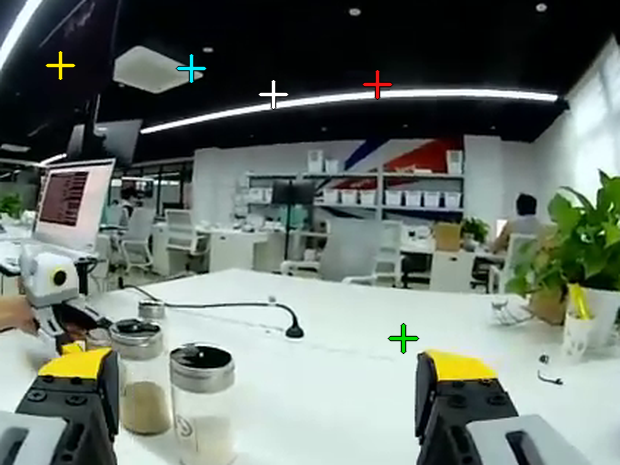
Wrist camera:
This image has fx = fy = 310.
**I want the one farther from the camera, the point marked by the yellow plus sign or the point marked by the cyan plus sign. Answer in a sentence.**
It's the point marked by the cyan plus sign.

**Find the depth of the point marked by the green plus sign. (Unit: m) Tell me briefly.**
Depth: 0.62 m.

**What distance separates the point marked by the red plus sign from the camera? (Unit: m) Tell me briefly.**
Maybe 3.46 m.

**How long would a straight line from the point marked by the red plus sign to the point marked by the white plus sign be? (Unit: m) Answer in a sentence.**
I get 1.39 m.

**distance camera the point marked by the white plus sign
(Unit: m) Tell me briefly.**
Somewhere near 3.86 m.

